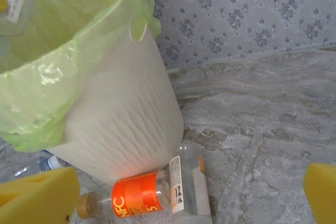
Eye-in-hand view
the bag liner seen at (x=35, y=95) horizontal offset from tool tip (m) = left: 0.14
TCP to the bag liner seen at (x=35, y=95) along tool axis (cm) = 12
